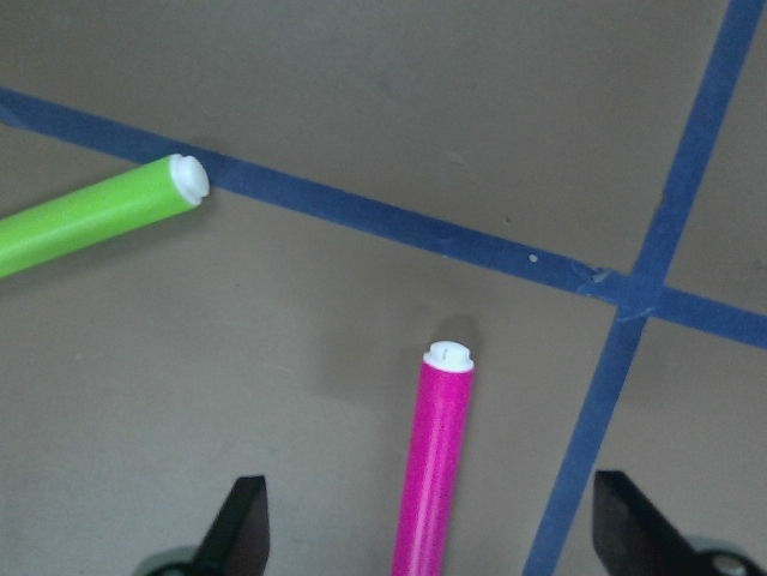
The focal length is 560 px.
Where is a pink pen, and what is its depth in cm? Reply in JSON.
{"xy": [444, 401], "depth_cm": 16.1}
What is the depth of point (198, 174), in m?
0.157
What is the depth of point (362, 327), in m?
0.171
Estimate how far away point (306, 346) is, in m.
0.173
